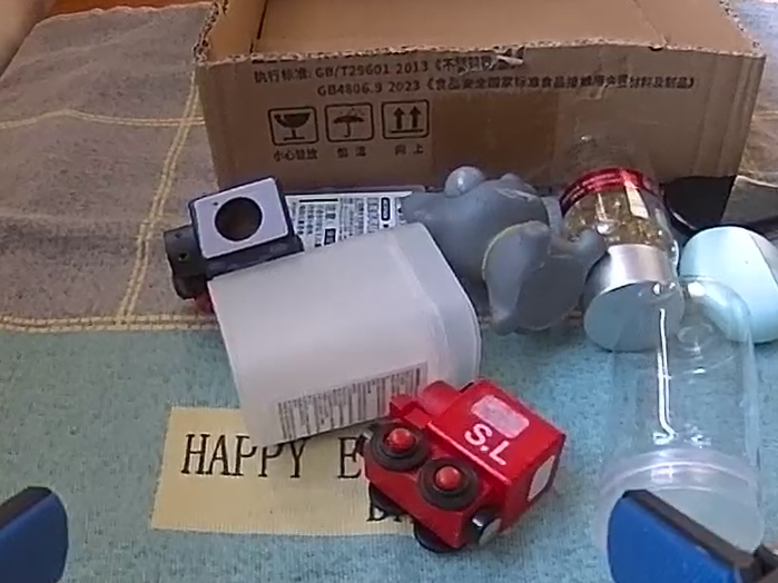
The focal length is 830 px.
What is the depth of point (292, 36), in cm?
47.3
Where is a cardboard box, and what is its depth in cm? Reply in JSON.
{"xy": [512, 62], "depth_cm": 32.6}
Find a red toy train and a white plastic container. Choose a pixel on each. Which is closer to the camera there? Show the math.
Red toy train: pixel (456, 458), depth ≈ 24.9 cm
White plastic container: pixel (345, 328), depth ≈ 27.4 cm
Comparison: 24.9 < 27.4
Answer: red toy train
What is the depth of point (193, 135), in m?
0.43
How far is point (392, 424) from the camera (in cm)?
26.2
